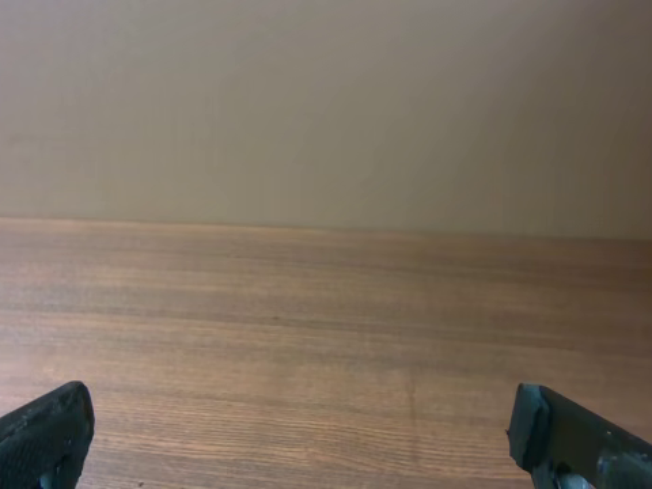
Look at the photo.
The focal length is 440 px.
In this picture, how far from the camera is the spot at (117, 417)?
around 31.7 cm
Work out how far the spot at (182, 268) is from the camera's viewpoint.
around 51.9 cm
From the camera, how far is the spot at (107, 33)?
around 52.9 cm
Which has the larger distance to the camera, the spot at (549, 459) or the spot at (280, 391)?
the spot at (280, 391)
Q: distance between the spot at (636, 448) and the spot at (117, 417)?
around 33.4 cm
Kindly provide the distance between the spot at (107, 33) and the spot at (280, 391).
around 47.9 cm
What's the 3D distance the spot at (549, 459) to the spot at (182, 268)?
around 48.3 cm
